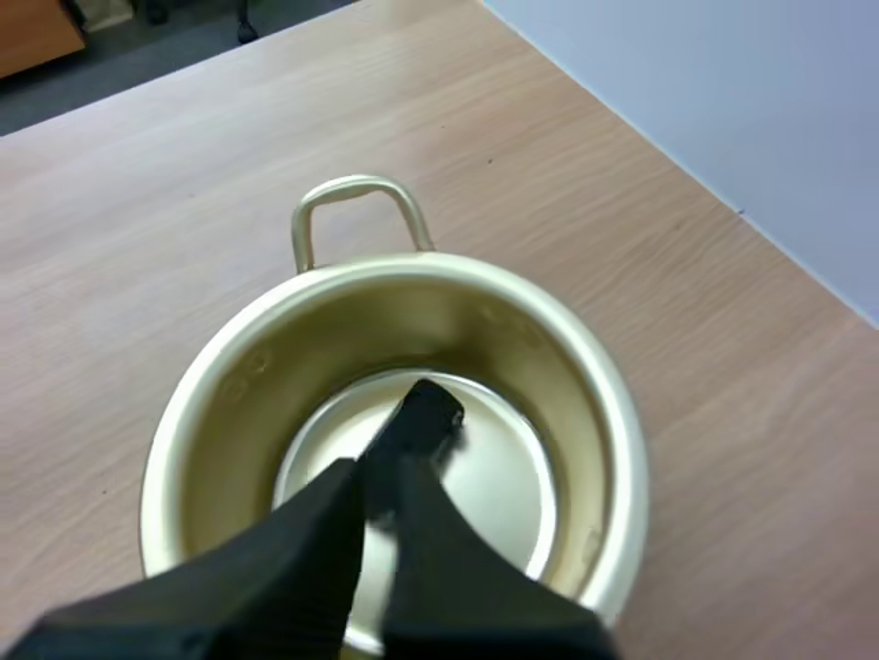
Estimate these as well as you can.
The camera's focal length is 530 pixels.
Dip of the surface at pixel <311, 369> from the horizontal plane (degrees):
72
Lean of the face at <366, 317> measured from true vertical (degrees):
18
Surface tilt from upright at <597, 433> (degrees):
27
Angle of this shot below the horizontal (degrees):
59
